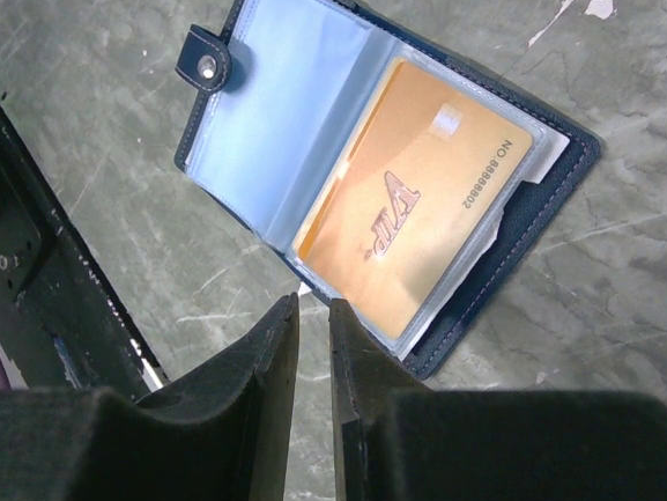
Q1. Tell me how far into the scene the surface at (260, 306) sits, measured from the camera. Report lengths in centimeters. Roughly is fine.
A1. 23

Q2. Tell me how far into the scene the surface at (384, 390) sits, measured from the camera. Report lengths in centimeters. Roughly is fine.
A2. 8

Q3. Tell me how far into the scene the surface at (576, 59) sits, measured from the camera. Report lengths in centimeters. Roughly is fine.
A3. 15

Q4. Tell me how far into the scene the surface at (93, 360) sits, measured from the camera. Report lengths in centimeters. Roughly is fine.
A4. 31

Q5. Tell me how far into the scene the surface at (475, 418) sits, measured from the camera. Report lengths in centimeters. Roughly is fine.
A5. 3

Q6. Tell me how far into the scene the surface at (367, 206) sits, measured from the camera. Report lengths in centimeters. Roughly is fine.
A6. 19

